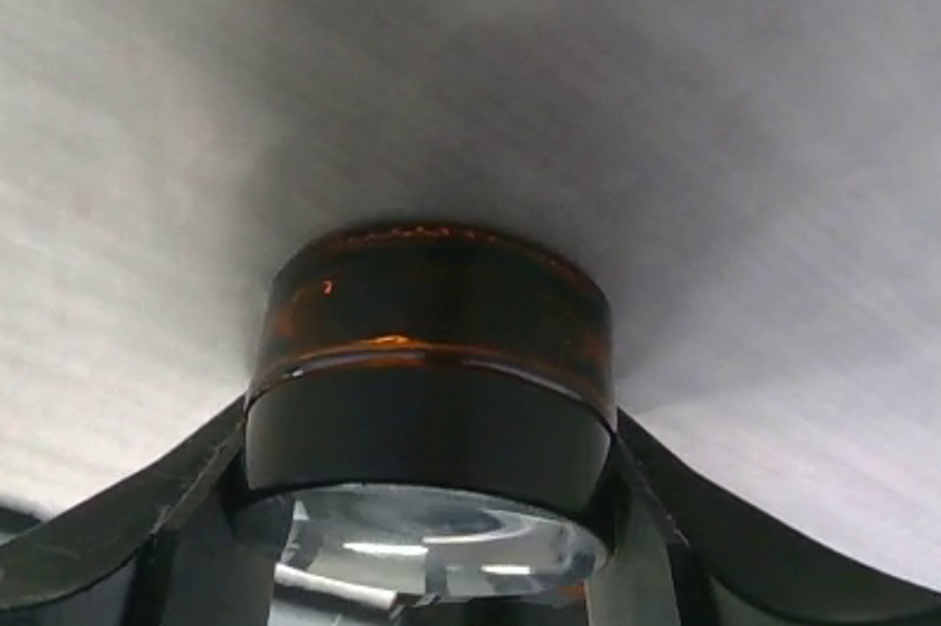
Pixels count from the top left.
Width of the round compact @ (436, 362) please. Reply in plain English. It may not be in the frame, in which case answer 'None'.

4.4 cm wide.

